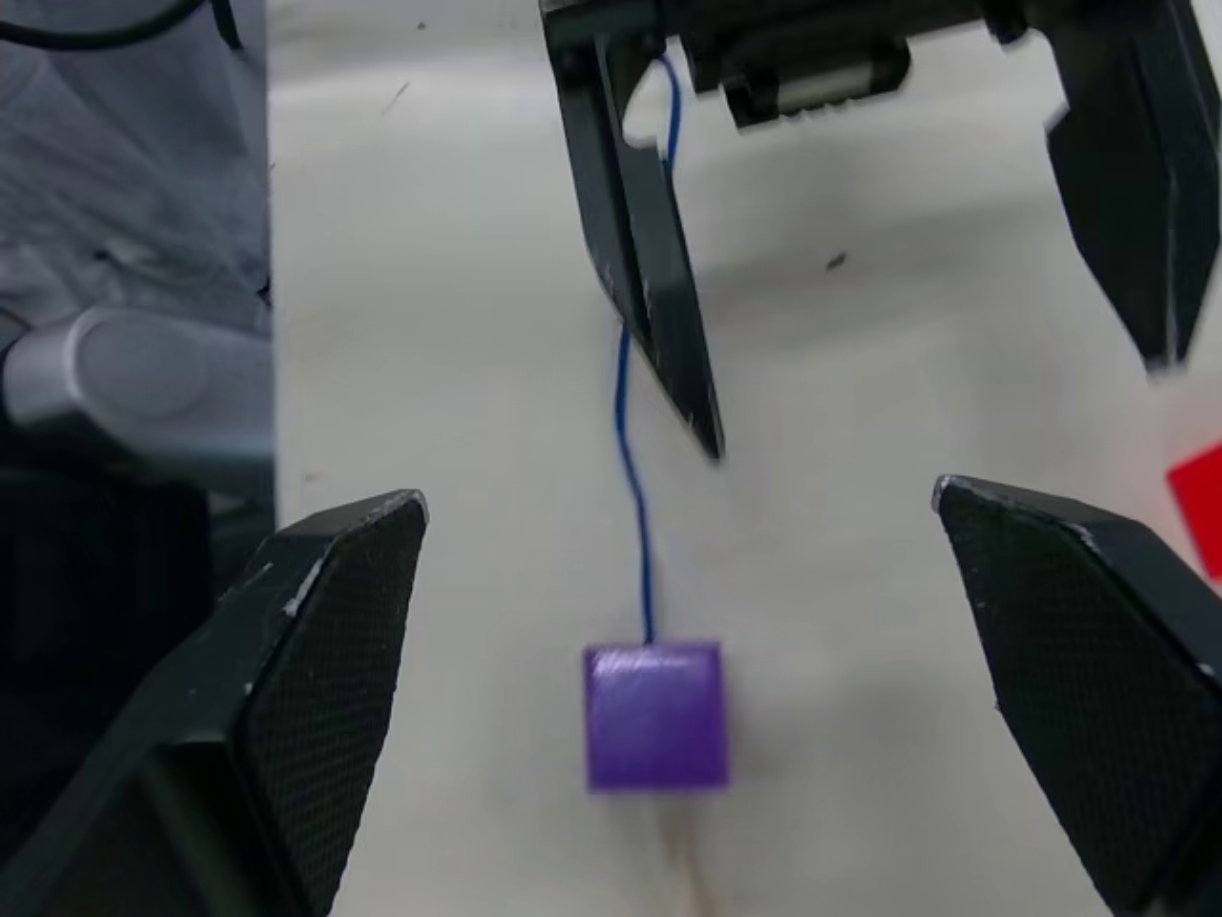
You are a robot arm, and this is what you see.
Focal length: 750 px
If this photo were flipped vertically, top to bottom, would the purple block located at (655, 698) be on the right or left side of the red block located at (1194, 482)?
left
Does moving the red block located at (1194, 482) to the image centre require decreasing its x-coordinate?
yes
